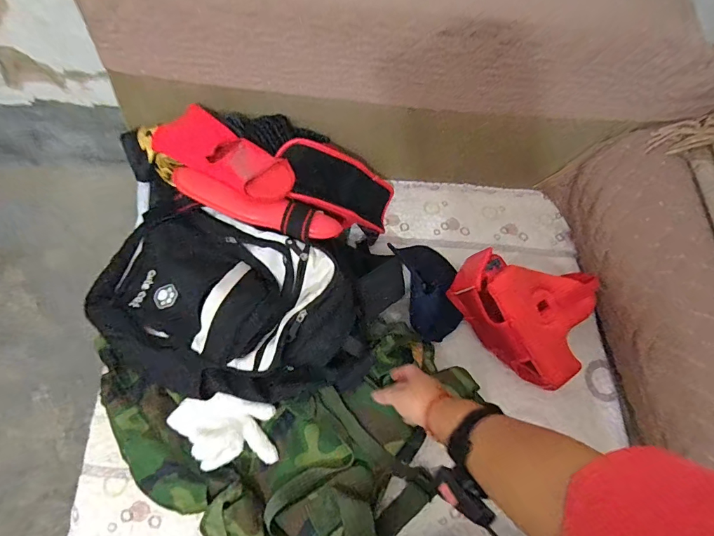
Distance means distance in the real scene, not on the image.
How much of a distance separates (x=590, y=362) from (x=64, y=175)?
1616mm

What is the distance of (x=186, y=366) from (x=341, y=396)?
26.7 cm

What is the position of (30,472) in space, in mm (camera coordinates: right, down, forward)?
(-870, 545, 1124)

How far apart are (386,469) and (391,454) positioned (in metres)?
0.027

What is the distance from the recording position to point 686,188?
0.876m

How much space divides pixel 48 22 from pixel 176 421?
0.975 metres

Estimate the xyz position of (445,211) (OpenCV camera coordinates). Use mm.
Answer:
(222, -142, 1058)

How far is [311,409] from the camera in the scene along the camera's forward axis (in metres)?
0.746

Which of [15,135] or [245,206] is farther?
[15,135]

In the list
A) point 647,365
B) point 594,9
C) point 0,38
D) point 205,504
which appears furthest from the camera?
point 0,38

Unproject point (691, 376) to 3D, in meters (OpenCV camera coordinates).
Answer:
(0.588, 0.191, 0.742)

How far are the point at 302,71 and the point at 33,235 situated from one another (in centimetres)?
105.3

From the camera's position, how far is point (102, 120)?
1.247m

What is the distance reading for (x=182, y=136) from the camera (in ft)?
2.614

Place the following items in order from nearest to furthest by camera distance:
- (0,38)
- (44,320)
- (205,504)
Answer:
(205,504) → (0,38) → (44,320)

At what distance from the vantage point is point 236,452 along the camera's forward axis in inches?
27.13

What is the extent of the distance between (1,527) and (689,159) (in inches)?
72.45

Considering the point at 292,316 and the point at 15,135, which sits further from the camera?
the point at 15,135

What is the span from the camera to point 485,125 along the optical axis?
1.073 meters

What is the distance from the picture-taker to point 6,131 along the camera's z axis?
129.1 cm

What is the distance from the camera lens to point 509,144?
106.6 cm

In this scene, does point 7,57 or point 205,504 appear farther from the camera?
point 7,57

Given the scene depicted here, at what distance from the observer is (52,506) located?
108.7 cm
